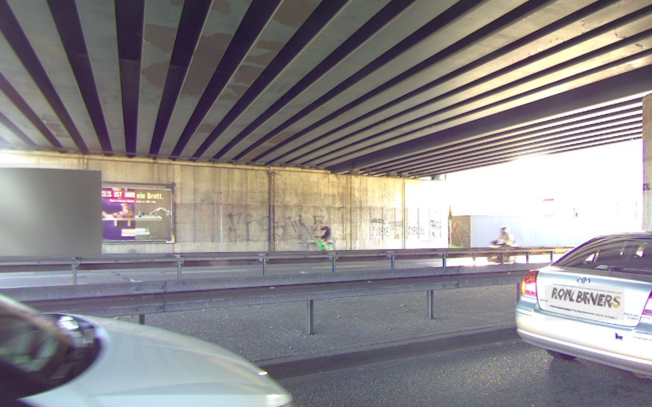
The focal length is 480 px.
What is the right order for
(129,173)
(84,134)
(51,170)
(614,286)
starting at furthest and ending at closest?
1. (129,173)
2. (51,170)
3. (84,134)
4. (614,286)

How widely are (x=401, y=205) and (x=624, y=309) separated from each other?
93.8 feet

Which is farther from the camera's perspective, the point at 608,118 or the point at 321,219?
the point at 321,219

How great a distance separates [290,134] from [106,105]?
8.64m

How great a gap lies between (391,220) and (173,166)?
14.4 metres

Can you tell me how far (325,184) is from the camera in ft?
96.9

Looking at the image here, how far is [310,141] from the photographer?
22361 mm

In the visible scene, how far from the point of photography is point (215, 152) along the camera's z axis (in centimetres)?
2689

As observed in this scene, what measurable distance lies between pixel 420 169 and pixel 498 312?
29.7m

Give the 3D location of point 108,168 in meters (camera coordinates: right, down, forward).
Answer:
(-10.52, -1.62, 23.42)

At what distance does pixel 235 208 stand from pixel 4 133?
11.0 m

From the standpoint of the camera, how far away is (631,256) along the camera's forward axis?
443 centimetres

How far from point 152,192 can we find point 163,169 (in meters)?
1.30

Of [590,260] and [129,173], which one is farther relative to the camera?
[129,173]

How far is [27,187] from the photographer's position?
21.6 meters

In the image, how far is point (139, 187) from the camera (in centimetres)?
2404

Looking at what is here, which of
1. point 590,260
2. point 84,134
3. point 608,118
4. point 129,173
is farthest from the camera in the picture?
point 129,173

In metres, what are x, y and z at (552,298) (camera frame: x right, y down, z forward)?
(2.14, 0.86, 4.51)

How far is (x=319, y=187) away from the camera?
96.1 feet

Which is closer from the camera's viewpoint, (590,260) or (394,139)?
(590,260)

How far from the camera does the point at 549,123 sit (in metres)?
19.2

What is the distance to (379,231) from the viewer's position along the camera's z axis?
31426 millimetres

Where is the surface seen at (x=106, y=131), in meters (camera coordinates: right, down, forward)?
(-8.95, -2.81, 19.84)
